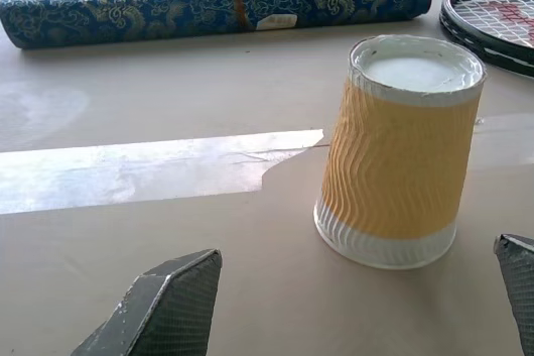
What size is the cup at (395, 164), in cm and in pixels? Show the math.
True size ~ 9.7 cm
Endpoints: (376, 267), (420, 37)
Apparent size = sqrt((420 - 376)**2 + (267 - 37)**2) = 234 px
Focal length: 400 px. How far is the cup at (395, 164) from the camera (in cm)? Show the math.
Depth = focal length * true size / apparent size = 400 * 9.7 / 234 = 16.6 cm
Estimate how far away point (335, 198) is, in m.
0.173
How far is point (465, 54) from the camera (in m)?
0.152
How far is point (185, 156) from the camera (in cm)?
23.8
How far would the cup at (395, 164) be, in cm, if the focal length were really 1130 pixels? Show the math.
Depth = focal length * true size / apparent size = 1130 * 9.7 / 234 = 46.8 cm
